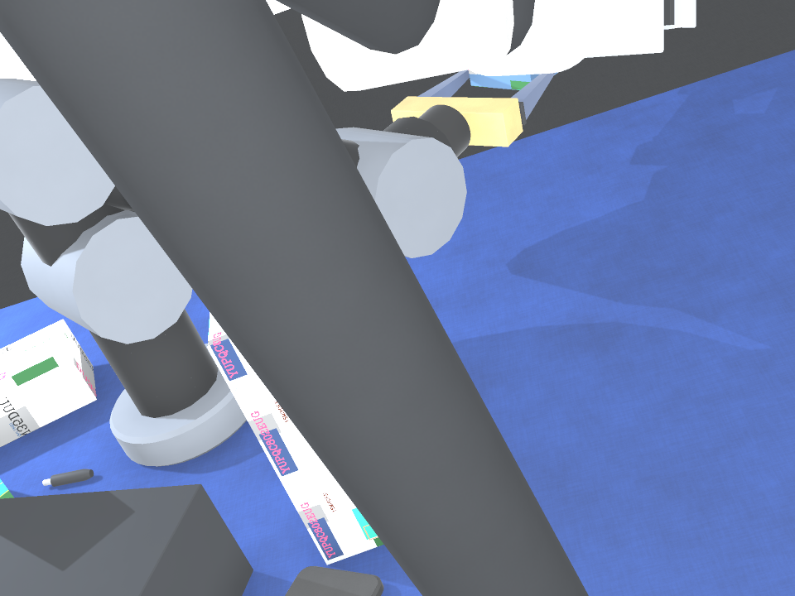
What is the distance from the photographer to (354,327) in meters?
0.266

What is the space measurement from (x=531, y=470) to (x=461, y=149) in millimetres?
371

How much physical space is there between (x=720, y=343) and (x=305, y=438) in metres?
0.536

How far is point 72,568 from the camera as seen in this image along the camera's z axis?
2.166 ft

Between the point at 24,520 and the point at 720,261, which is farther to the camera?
the point at 720,261

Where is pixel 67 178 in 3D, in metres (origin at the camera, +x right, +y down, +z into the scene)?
(-0.248, -0.090, 0.753)

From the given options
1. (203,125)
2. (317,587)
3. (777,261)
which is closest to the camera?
(203,125)

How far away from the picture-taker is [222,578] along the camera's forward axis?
697mm

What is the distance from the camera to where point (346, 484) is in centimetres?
31.5

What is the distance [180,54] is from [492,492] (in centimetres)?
17.8

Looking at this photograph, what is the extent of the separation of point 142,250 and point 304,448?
245mm

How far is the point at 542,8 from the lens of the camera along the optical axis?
0.512 m

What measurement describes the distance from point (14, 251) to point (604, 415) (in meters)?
3.197

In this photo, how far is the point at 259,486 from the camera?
2.670ft

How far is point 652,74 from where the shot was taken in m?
2.937

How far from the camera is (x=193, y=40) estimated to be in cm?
21.2

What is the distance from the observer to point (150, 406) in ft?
2.884

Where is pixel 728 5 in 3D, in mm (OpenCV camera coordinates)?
(1046, -925, 3172)

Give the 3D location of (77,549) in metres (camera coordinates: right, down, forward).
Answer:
(-0.215, 0.169, 0.675)

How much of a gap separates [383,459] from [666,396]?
0.486m

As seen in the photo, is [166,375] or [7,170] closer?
[7,170]

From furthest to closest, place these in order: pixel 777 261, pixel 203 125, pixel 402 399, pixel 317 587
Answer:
pixel 777 261
pixel 317 587
pixel 402 399
pixel 203 125
